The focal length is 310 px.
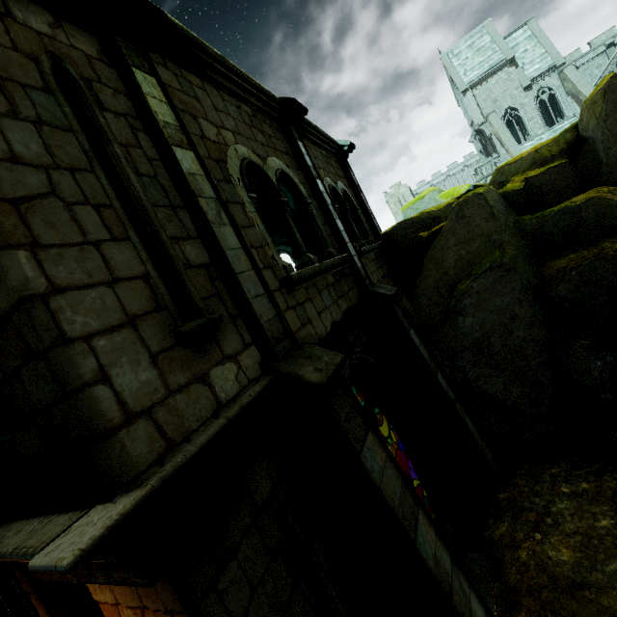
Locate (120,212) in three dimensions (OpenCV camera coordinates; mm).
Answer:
(-1529, -782, 2516)

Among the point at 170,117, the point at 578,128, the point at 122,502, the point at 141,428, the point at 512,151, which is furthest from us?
the point at 512,151

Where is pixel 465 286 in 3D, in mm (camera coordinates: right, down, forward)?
(3652, -506, 7191)

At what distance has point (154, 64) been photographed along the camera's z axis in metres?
3.50

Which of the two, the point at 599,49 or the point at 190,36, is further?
the point at 599,49

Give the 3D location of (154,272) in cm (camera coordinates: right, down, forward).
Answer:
(-128, -30, 256)

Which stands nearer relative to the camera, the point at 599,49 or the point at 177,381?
the point at 177,381

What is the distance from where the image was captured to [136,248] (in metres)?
2.51

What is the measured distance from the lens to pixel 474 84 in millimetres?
34344

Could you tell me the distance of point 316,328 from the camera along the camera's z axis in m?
4.28

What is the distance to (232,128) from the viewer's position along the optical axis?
14.8 feet

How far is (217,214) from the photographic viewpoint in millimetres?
3438

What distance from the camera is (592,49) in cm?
3238

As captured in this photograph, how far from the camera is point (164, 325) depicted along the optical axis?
8.07 feet

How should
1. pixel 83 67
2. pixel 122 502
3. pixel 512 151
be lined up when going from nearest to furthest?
pixel 122 502 → pixel 83 67 → pixel 512 151

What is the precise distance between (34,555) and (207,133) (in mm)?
4172

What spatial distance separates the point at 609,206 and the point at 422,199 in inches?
368

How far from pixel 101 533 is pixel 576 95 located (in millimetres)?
47076

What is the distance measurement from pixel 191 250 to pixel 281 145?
393 centimetres

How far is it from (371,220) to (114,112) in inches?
314

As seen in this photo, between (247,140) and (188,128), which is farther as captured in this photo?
(247,140)

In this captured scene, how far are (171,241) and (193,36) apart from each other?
10.3ft

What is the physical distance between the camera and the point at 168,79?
11.8 ft
